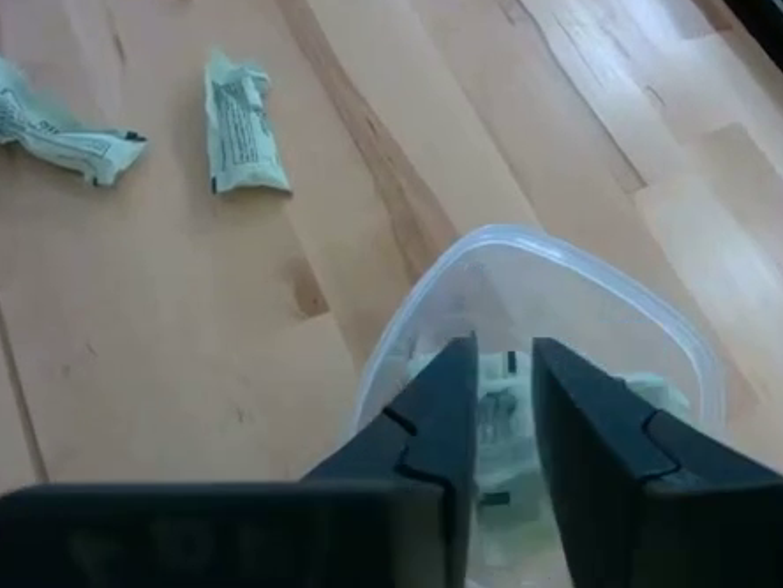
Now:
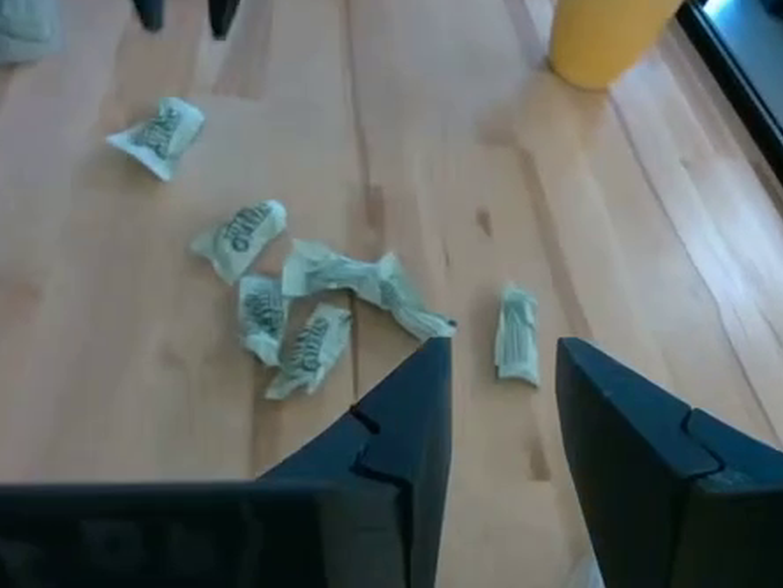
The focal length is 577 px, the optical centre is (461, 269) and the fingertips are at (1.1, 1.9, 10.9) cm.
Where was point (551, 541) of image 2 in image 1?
[339, 384]
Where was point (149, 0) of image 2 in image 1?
out of view
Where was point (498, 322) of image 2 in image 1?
[206, 116]
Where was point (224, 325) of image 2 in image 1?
out of view
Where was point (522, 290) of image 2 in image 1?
[241, 63]
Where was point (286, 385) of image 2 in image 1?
out of view
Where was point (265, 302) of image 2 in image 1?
out of view
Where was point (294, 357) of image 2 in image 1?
out of view
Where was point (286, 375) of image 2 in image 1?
out of view
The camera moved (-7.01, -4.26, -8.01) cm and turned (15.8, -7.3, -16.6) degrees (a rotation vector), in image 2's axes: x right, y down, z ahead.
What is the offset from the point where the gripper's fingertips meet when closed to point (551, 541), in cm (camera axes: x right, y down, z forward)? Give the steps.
In image 1: (339, 384)
Lens distortion: small
Corrected for the turn = (339, 384) rotated by (-15.8, 7.3, 16.6) degrees = (353, 523)
Shift in x = 353 − 551 = -198 px
Pixels from centre = 353 − 461 = -108 px
Depth = (focal length × move right − pixels from centre × move ahead) ÷ shift = (577 × (-7.01) − (-108) × (-8.01)) ÷ (-198) = (-4044.77 − 865.08) ÷ (-198) = -4909.85 ÷ (-198) = 24.8 cm
Right of the camera = (x − centre x) × depth ÷ focal length = (551 − 461) × 24.8 ÷ 577 = 3.9 cm
Down from the camera = (y − centre y) × depth ÷ focal length = (541 − 269) × 24.8 ÷ 577 = 11.7 cm
From the fingertips = (right, down, depth) − fingertips = (3.9, 11.7, 24.8) − (1.1, 1.9, 10.9) = (2.8, 9.8, 13.9) cm
Between the fingers? no
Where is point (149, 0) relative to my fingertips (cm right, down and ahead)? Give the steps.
In image 1: out of view, so can't triangulate
Estimated depth ≈ 24.5 cm
Right of the camera ≈ -13.4 cm
Down from the camera ≈ -11.6 cm
From the fingertips = (right, down, depth) − fingertips = (-13.4, -11.6, 24.5) − (1.1, 1.9, 10.9) = (-14.5, -13.5, 13.6) cm
Between the fingers? no
